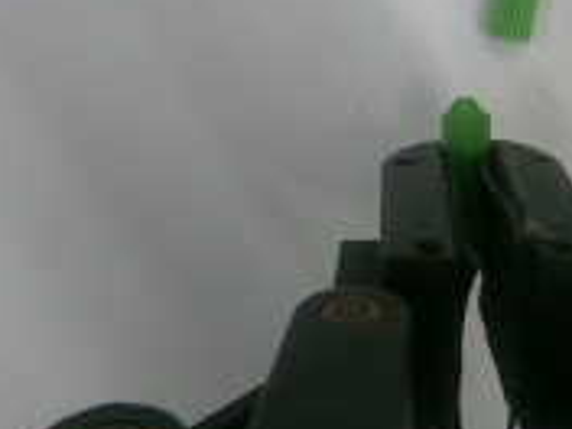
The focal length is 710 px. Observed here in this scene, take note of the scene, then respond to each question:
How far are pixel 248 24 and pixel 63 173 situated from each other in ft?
0.139

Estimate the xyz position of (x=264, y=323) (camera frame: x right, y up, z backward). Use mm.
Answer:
(-3, -20, -135)

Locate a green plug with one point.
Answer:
[466, 128]

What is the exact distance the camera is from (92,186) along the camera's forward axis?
0.432ft

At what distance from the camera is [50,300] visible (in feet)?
0.460

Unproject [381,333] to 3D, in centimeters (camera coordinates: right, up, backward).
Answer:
(1.0, -1.2, -6.9)

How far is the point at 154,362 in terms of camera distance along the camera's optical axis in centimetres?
14.1

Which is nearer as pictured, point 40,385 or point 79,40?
point 79,40

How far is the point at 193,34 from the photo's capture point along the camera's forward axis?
0.394 ft

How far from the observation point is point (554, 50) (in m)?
0.110

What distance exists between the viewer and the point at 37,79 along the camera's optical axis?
0.127m

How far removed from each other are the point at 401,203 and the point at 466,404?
0.215ft

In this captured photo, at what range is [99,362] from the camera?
14.3 centimetres

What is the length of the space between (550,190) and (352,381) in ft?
0.120

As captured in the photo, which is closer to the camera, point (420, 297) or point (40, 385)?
point (420, 297)

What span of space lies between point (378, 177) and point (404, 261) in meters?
0.049

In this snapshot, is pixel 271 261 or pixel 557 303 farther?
pixel 271 261

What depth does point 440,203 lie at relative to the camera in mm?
82
